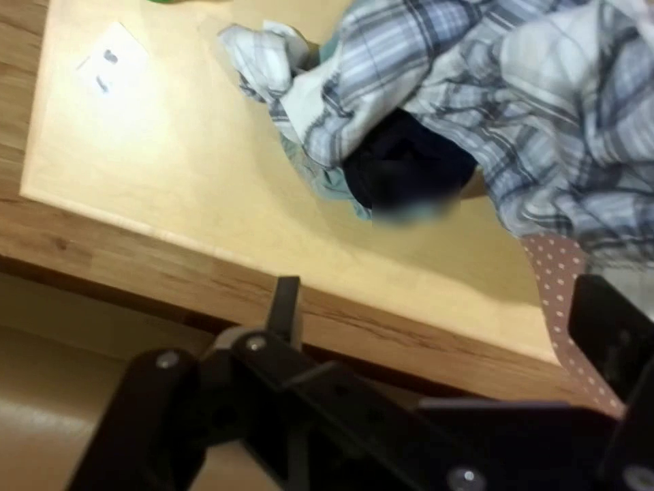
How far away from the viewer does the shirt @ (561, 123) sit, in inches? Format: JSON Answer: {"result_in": 13.1}
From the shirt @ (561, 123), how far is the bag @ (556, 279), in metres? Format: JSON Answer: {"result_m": 0.217}
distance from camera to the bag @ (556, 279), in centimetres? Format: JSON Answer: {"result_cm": 49.8}
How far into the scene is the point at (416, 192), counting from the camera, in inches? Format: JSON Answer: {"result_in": 22.3}
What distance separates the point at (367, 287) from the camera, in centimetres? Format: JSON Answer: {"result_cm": 69.7}
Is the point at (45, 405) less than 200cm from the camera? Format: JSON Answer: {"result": true}
